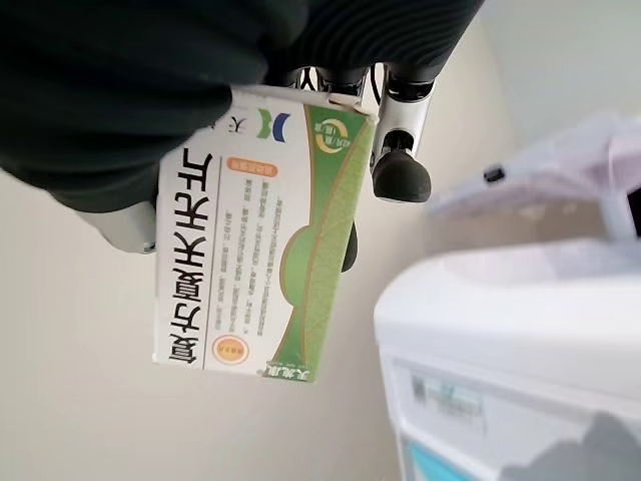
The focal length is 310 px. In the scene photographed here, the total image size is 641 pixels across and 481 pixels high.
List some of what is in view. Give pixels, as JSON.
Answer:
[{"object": "medicine box", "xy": [254, 230]}]

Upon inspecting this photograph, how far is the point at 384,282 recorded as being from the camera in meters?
0.57
